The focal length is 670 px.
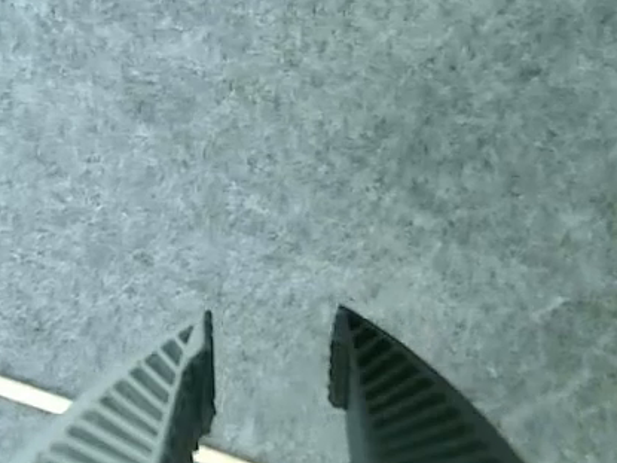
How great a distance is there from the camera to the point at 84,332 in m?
0.225

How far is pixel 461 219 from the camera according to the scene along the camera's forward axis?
0.229 meters

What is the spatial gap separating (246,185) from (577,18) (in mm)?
116

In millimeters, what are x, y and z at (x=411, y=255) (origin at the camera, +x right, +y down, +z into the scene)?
(35, 8, 230)

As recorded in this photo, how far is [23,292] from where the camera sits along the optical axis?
0.718 ft

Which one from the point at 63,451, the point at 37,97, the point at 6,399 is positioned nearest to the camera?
the point at 63,451

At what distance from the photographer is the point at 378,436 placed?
3.81 inches

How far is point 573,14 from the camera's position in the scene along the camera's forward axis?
0.708 ft

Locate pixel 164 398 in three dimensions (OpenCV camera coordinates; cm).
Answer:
(-2.2, 2.6, 10.3)

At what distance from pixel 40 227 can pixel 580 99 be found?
0.180 metres

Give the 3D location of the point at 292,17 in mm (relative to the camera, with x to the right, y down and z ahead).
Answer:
(-5, -66, 207)

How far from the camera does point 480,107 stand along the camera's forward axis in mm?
220

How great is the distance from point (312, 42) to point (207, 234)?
70 mm

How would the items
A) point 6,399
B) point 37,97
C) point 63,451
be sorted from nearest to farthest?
point 63,451, point 37,97, point 6,399

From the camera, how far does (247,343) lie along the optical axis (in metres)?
0.232

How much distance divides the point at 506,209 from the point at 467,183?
0.016 m

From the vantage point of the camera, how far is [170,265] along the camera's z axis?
0.222 m

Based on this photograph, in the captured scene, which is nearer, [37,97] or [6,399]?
[37,97]

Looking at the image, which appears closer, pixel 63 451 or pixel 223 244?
pixel 63 451

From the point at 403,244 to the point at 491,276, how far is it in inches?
1.30

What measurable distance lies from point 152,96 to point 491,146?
0.111m

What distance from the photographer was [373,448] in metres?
0.094

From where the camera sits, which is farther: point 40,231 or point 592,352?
point 592,352
